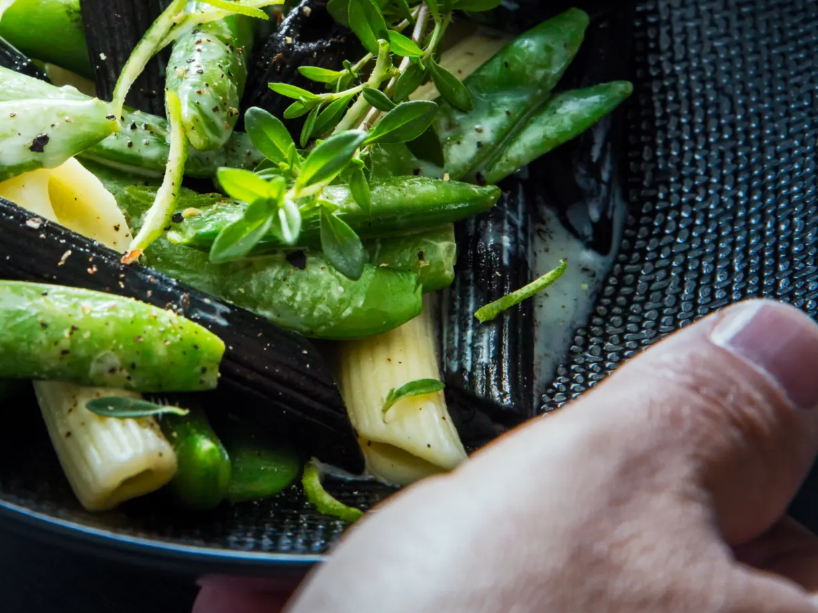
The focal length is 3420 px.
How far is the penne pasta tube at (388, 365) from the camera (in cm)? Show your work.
Opposite edges: (428, 296), (401, 486)
Real size ≈ 2.9 cm
Size in the image = √((428 − 401)² + (486 − 296)²) = 192 px
Distance = focal length × real size / size in the image = 3420 × 2.9 / 192 = 51.7 cm
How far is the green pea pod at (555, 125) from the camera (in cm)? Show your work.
Opposite edges: (478, 173), (626, 81)
Real size ≈ 2.9 cm
Size in the image = √((626 − 478)² + (173 − 81)²) = 174 px
Distance = focal length × real size / size in the image = 3420 × 2.9 / 174 = 57.0 cm
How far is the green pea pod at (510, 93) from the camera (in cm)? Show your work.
Opposite edges: (585, 12), (443, 166)
Real size ≈ 3.5 cm
Size in the image = √((585 − 443)² + (166 − 12)²) = 209 px
Distance = focal length × real size / size in the image = 3420 × 3.5 / 209 = 57.3 cm
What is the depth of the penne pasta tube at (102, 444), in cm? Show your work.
Opposite edges: (50, 381), (103, 510)
Real size ≈ 2.1 cm
Size in the image = √((103 − 50)² + (510 − 381)²) = 139 px
Distance = focal length × real size / size in the image = 3420 × 2.1 / 139 = 51.7 cm
